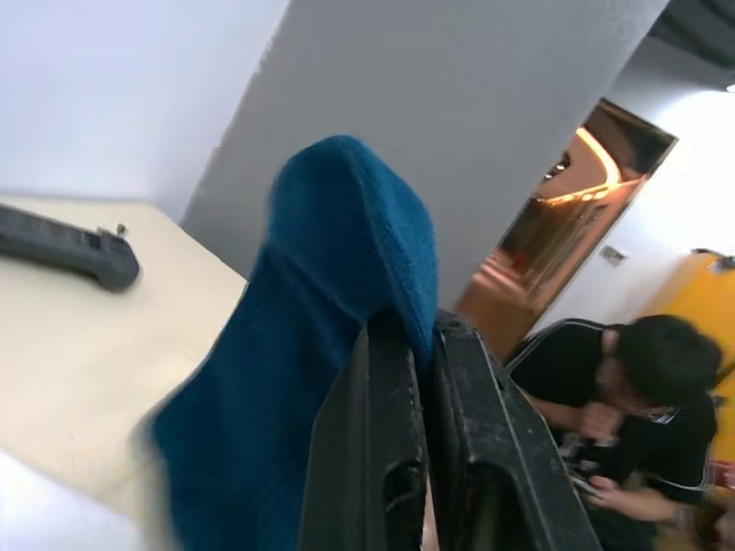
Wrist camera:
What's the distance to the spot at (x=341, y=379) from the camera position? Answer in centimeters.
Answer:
Roughly 7.0 cm.
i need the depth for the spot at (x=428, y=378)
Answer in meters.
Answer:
Close to 0.075 m.
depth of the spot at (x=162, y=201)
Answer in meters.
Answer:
Maybe 0.793 m.
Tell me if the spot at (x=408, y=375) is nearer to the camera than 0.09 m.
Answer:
yes
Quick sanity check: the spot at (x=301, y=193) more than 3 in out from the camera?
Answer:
yes
